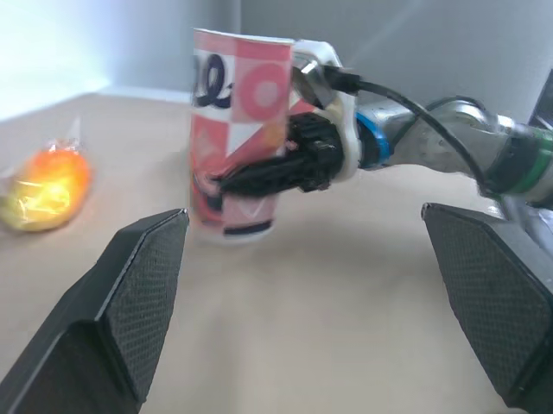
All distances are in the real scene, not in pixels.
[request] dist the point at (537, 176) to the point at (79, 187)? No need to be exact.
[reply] Approximately 16 inches
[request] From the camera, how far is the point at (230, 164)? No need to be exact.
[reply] Approximately 9 inches
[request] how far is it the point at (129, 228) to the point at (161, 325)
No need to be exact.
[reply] Approximately 1 inch
